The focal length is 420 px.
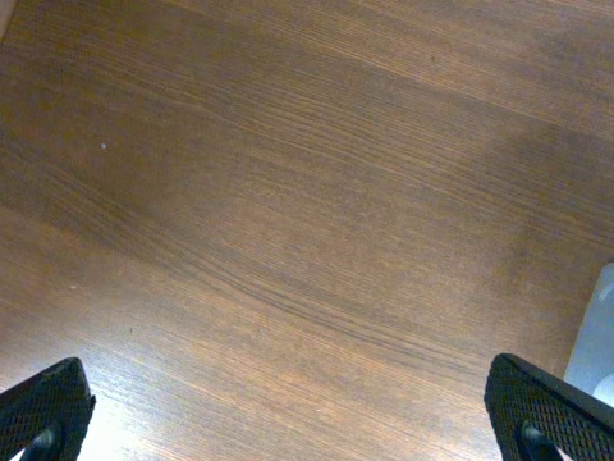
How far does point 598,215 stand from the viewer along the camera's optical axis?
1.335ft

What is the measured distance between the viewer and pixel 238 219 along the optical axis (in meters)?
0.436

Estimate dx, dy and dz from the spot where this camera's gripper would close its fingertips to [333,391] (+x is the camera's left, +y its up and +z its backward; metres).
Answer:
(-0.030, -0.127, -0.321)

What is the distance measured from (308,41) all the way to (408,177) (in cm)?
18.0

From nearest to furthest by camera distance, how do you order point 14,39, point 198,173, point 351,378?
point 351,378
point 198,173
point 14,39

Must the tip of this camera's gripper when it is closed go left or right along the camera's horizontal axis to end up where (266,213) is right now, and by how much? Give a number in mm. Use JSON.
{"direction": "left", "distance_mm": 38}

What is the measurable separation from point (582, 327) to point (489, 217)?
0.133 metres

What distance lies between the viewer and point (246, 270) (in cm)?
43.2

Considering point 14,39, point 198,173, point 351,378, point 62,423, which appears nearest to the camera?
point 62,423

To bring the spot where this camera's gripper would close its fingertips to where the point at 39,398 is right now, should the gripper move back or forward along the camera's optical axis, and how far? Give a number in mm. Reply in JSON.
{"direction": "back", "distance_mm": 21}

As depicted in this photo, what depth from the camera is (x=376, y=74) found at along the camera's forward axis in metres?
0.434

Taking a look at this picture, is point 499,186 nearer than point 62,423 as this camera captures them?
No

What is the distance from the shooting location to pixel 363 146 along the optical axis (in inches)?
16.94

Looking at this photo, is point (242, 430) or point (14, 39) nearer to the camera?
point (242, 430)

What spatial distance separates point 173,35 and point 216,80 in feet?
0.245

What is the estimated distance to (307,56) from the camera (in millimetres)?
442

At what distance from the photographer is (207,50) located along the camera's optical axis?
1.482ft

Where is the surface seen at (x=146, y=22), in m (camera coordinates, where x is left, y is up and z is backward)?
(0.181, 0.235, -0.460)

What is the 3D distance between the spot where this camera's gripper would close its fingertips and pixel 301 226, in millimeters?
337

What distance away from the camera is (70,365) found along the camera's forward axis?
0.285 ft

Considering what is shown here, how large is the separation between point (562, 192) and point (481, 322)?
5.86 inches

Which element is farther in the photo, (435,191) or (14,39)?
(14,39)

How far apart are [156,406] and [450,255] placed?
0.341 metres

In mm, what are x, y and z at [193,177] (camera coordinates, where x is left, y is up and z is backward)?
(122, 57, -443)

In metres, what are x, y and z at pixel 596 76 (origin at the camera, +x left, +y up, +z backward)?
(-0.286, 0.152, -0.416)

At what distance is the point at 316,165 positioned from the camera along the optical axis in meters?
0.433

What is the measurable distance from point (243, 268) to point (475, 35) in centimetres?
33.8
